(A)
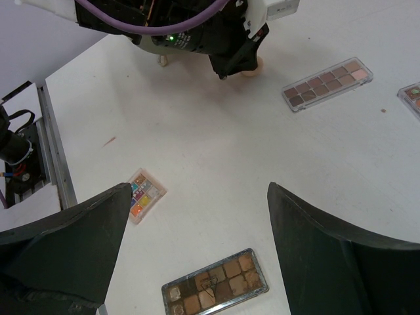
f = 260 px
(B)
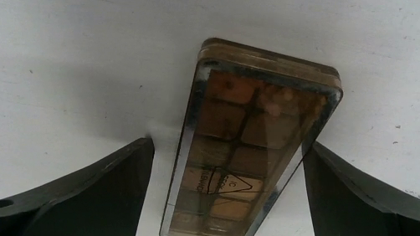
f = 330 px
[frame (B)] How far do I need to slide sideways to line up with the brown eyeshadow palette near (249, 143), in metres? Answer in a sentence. The horizontal offset in the image from the tool tip to the brown eyeshadow palette near (249, 143) is 0.010 m right.
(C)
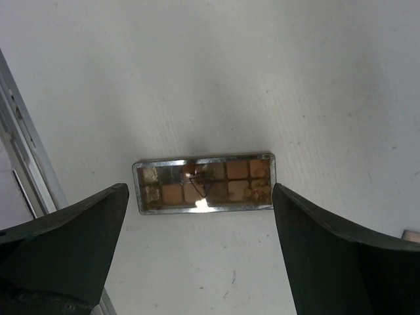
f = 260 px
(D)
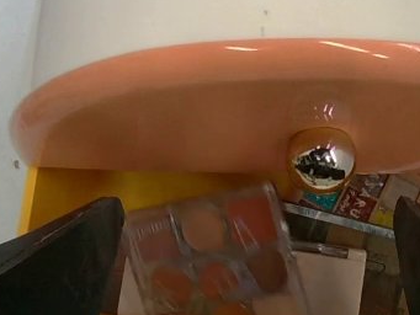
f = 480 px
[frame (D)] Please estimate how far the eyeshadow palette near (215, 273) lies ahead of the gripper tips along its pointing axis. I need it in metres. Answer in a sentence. Depth-wise, along the approach, the eyeshadow palette near (215, 273) lies in front of the fingers by 0.007 m.
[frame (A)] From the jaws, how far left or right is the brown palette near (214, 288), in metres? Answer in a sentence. I need to move sideways to line up with the brown palette near (214, 288), and the move is 0.011 m right.
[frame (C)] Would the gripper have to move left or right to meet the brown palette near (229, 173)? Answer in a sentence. Relative to the end effector, the brown palette near (229, 173) falls on the right.
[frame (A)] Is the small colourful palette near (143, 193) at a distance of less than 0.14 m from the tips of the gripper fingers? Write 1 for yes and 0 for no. 0
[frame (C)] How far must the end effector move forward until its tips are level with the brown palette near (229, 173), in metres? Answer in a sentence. The axial distance from the jaws to the brown palette near (229, 173) is 0.056 m.
